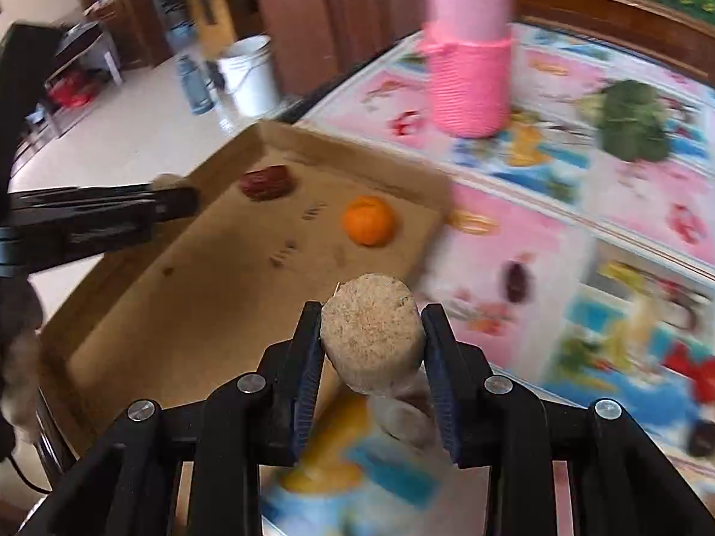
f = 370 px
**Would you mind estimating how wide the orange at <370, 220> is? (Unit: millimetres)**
37 mm.

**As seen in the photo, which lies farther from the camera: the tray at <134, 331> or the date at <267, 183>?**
The date.

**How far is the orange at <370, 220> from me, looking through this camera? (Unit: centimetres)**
25.1 cm.

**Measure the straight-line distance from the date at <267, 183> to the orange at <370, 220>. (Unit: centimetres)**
10.3 cm.

